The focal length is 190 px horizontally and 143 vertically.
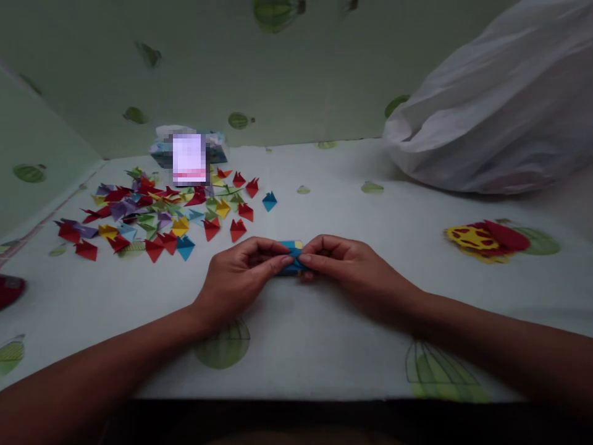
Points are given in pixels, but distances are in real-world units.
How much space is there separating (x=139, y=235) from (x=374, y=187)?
0.466 metres

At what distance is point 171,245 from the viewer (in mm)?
288

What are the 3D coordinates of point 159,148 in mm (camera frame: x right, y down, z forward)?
(-321, -231, 414)

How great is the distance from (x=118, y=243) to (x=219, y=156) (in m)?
0.339

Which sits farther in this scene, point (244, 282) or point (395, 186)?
point (395, 186)

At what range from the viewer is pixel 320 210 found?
1.201ft

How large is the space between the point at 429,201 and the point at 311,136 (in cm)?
38.2

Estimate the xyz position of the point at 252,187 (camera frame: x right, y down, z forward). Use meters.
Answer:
(-0.091, -0.095, 0.392)

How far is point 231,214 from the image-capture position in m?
0.344

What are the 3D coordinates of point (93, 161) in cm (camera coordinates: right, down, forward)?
(-57.8, -23.4, 46.9)

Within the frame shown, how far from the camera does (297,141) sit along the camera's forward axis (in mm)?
561

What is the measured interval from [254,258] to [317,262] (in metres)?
0.075

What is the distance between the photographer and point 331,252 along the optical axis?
0.243 meters

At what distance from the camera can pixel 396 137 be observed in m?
0.344

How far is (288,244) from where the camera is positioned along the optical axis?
0.294 meters

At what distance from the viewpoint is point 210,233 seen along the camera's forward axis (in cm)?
31.5

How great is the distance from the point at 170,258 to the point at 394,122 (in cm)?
45.3

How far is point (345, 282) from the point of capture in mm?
196

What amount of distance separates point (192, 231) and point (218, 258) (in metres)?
0.167
